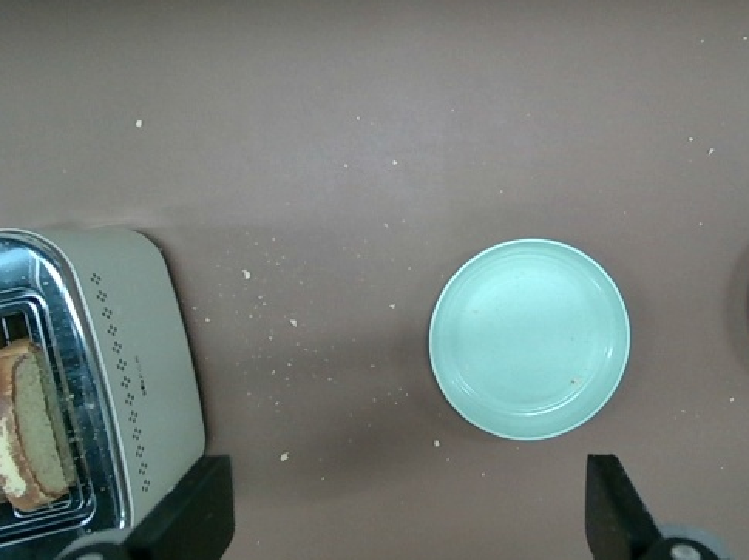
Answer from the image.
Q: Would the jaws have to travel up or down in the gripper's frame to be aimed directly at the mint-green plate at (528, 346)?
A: down
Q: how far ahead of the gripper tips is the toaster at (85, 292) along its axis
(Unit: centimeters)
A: 25.1
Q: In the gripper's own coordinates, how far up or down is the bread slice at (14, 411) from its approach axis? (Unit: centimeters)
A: down 5.8
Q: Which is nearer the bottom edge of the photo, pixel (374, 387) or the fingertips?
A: the fingertips
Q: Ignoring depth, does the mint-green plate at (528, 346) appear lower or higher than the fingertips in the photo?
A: higher
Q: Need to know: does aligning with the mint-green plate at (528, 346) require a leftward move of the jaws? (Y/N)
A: N
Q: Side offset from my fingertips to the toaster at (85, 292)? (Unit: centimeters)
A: left 24.4
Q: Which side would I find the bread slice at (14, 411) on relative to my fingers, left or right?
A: left
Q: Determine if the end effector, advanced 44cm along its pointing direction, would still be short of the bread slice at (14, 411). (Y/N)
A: N
